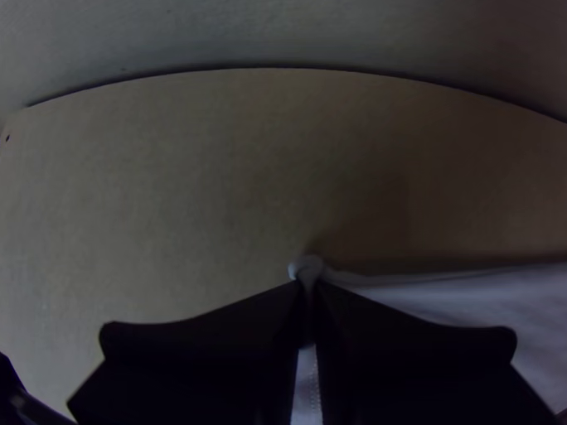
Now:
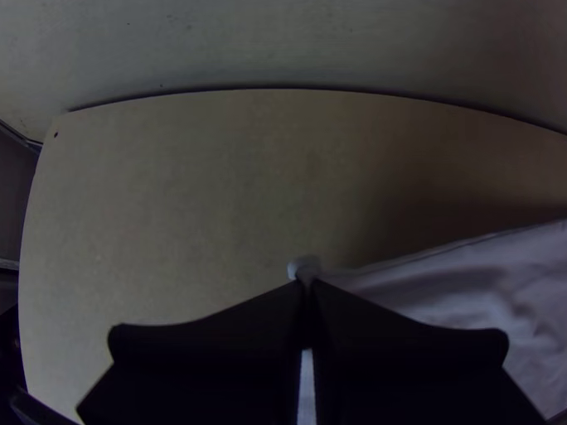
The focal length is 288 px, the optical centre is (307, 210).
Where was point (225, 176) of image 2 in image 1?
[201, 203]
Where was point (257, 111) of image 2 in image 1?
[251, 100]
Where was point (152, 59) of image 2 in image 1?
[109, 32]
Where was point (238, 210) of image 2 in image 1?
[219, 260]
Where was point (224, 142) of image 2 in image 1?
[200, 149]
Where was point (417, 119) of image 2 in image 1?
[483, 122]
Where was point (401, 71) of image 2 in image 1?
[462, 52]
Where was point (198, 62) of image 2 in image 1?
[169, 32]
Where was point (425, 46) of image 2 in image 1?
[501, 20]
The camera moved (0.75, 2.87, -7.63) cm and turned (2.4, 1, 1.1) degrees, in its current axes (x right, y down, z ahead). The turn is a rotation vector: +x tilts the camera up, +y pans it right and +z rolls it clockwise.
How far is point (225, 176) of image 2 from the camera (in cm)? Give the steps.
Match in image 1: (201, 203)
Lens distortion: too large to triangulate
Depth by eye ≈ 20.5 cm
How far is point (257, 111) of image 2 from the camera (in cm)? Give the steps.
Match in image 1: (251, 100)
Lens distortion: too large to triangulate
Depth by eye ≈ 21.9 cm
